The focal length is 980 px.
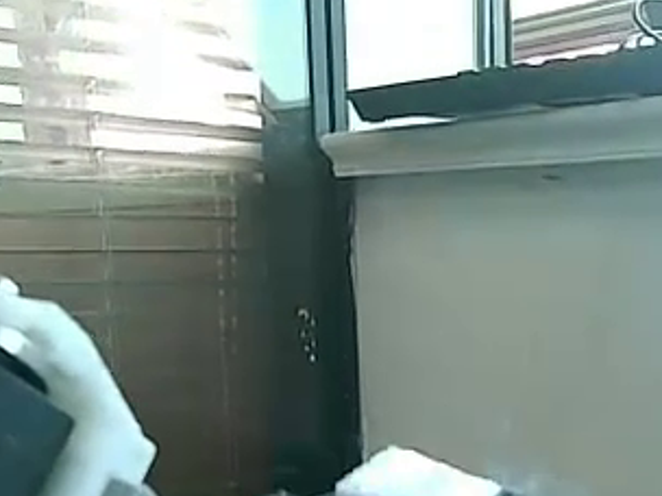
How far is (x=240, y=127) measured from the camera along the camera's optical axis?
740mm

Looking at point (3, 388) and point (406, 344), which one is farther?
point (406, 344)

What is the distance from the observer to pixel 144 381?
702 millimetres

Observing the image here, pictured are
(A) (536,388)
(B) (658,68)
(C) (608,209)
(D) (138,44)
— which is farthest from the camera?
(D) (138,44)

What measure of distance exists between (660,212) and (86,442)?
1.512ft

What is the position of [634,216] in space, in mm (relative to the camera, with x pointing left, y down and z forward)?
(-168, -18, 539)

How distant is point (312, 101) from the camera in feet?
2.42

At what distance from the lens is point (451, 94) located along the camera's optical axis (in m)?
0.59

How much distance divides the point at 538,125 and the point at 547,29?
797mm

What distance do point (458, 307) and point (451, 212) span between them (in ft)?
0.21

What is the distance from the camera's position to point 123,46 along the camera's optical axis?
691mm

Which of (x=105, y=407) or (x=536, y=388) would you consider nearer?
(x=105, y=407)

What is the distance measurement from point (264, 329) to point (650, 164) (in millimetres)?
332

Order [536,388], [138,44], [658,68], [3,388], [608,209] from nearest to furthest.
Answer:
[3,388] → [658,68] → [608,209] → [536,388] → [138,44]

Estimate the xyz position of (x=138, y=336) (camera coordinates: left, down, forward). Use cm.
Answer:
(13.6, 6.3, 69.9)

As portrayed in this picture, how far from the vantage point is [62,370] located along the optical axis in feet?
0.37

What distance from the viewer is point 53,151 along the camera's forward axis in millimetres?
667

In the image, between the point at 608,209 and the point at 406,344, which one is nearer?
the point at 608,209

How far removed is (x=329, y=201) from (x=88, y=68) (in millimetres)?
191

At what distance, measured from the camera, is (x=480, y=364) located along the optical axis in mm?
654

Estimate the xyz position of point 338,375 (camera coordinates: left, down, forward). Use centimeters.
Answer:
(-0.6, 9.9, 75.5)

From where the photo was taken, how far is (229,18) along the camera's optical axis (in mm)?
734
